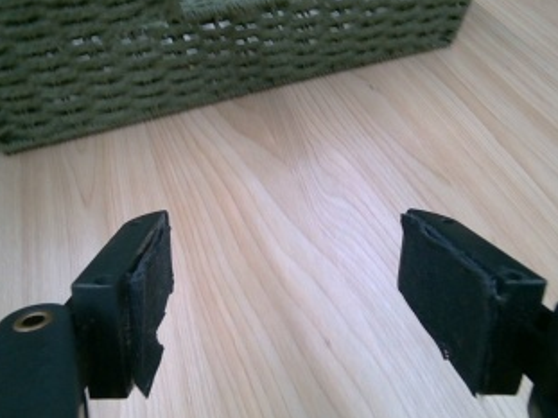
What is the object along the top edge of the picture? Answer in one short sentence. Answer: It is a dark green woven basket.
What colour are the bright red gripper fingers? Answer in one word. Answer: Black
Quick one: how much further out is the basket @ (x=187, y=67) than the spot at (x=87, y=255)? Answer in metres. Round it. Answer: Approximately 0.05 meters.
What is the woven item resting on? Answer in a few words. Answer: A light wooden surface
